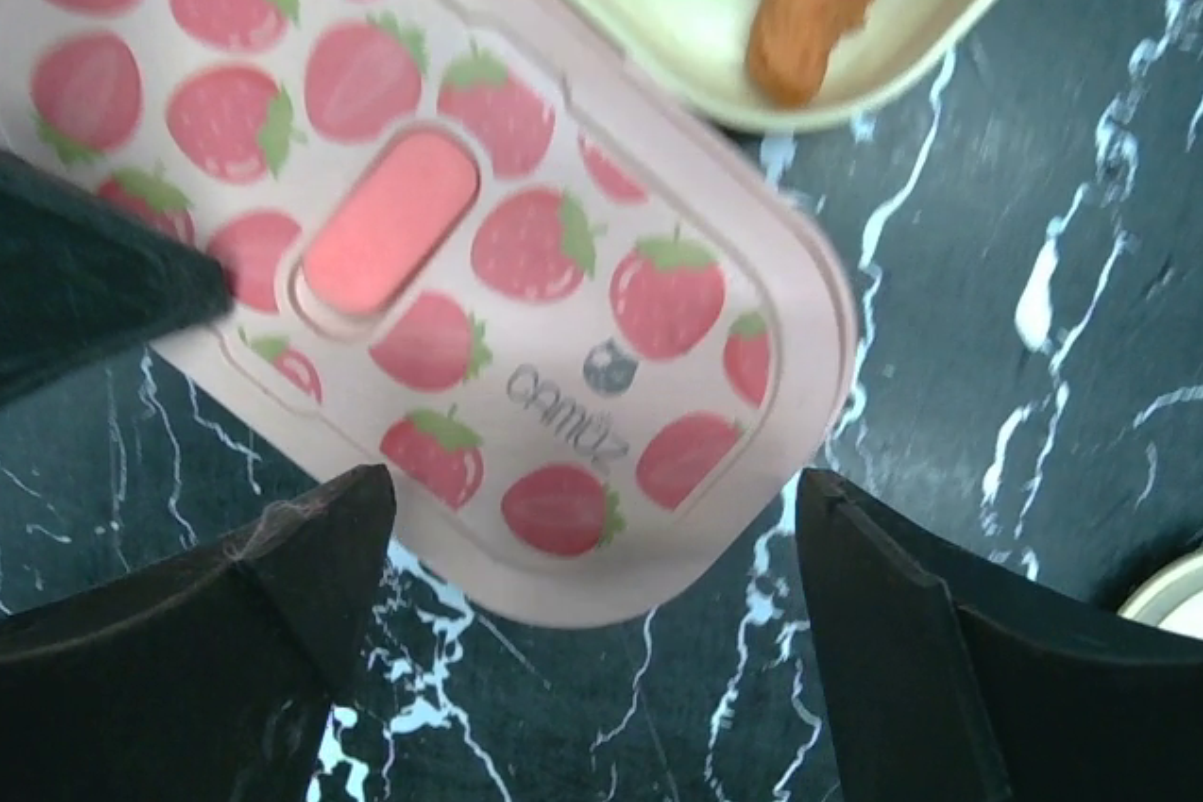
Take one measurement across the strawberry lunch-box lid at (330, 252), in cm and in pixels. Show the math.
Actual span ≈ 10.5 cm
Edge pixels: (207, 390), (558, 0)
Span in the image = √((558 - 207)² + (390 - 0)²) = 525 px
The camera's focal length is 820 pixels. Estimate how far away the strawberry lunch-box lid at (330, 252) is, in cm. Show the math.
Depth = focal length · actual span / span in the image = 820 · 10.5 / 525 = 16.4 cm
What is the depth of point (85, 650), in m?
0.067
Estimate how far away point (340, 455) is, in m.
0.170
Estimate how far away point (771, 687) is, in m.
0.236
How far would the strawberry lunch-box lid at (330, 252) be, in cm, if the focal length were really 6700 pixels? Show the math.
Depth = focal length · actual span / span in the image = 6700 · 10.5 / 525 = 134.0 cm
